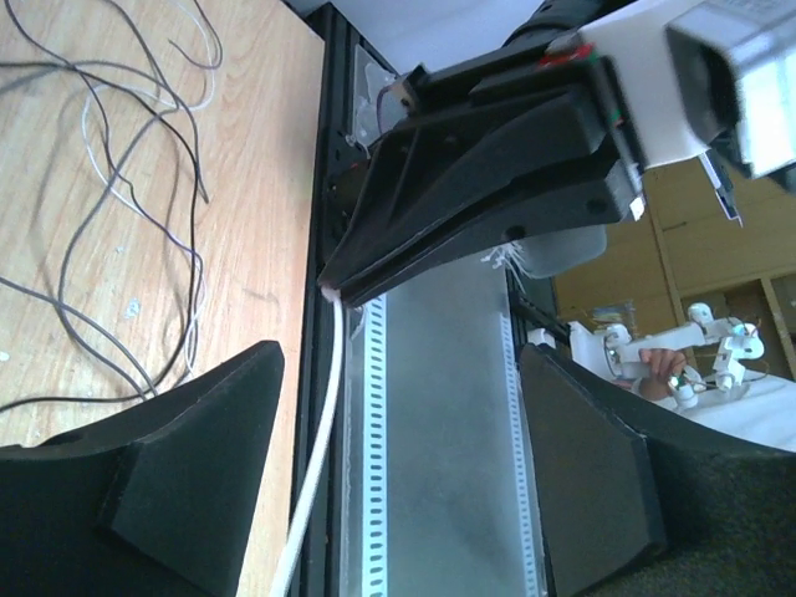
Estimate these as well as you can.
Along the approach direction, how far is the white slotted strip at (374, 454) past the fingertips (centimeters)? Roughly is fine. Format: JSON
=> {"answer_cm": 13}
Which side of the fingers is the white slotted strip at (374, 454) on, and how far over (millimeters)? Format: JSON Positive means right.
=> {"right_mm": -20}
